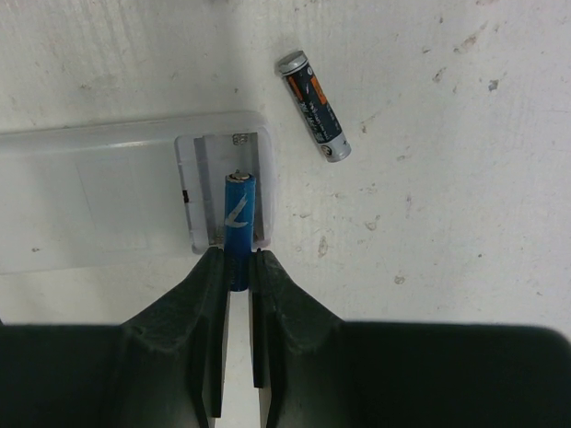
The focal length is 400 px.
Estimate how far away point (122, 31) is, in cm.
13.2
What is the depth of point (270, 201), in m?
0.153
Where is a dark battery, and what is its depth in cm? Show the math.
Pixel: (294, 68)
Opposite edges: (288, 55), (340, 159)
Apparent size = sqrt((340 - 288)**2 + (159 - 55)**2) = 116 px
Real size ~ 4.2 cm
Distance from the camera = focal length * real size / apparent size = 400 * 4.2 / 116 = 14.5 cm
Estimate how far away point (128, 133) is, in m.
0.134
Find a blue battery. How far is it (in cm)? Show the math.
Pixel: (239, 181)
Opposite edges: (236, 291), (241, 172)
Apparent size = sqrt((241 - 236)**2 + (291 - 172)**2) = 119 px
Real size ~ 4.3 cm
Distance from the camera = focal length * real size / apparent size = 400 * 4.3 / 119 = 14.5 cm
